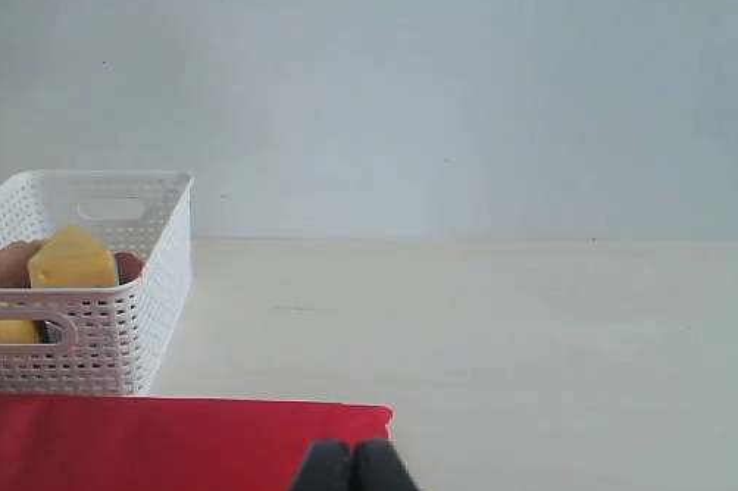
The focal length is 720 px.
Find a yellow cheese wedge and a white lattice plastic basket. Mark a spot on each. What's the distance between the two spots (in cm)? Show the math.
Yellow cheese wedge: pixel (74, 260), depth ≈ 46.6 cm
White lattice plastic basket: pixel (116, 334), depth ≈ 43.7 cm
Gap across the image ≈ 5.8 cm
Depth gap = 46.6 − 43.7 = 2.9 cm
Straight-line distance = √(gap across the image² + depth gap²) = √(5.8² + 2.9²) = 6.5 cm
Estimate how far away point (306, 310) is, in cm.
58.0
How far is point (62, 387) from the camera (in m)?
0.46
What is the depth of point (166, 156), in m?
0.67
